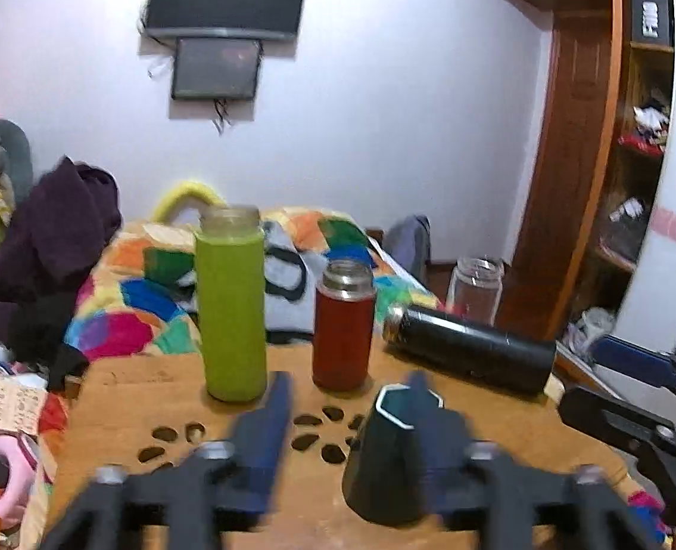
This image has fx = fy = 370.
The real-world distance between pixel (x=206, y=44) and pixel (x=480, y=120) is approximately 1.65 metres.
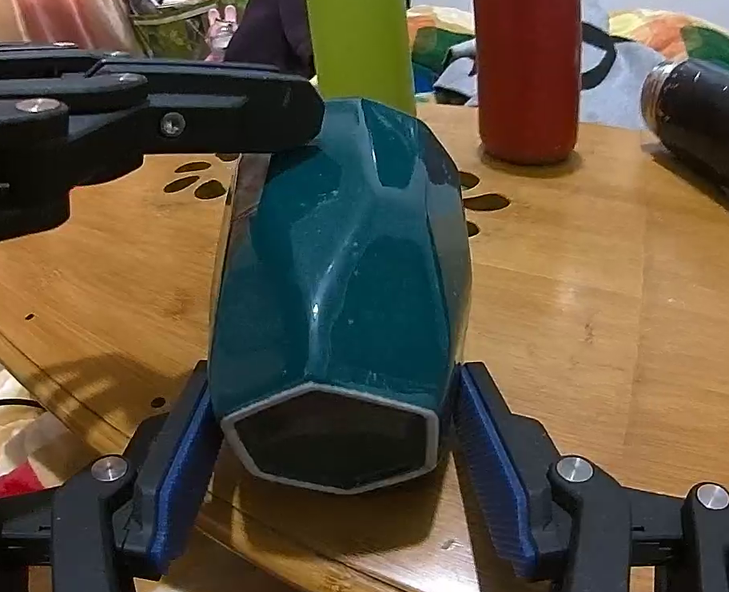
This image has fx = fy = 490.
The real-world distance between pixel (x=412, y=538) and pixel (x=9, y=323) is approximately 0.20 metres.
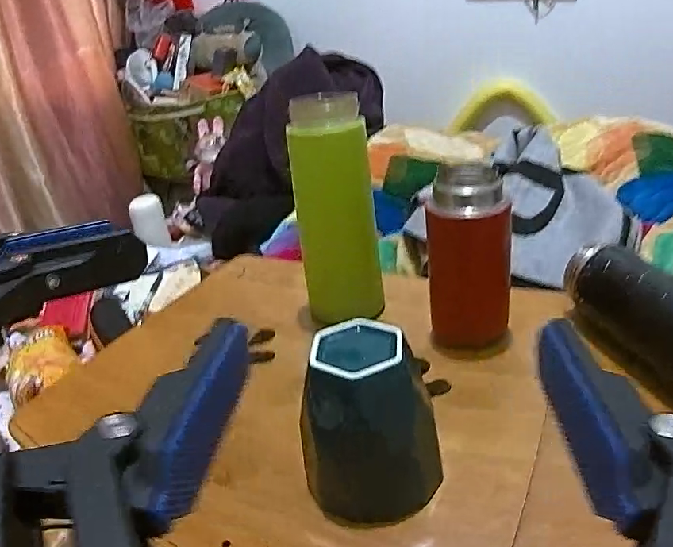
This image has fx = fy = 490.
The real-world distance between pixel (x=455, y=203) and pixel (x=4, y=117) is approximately 1.87 metres.
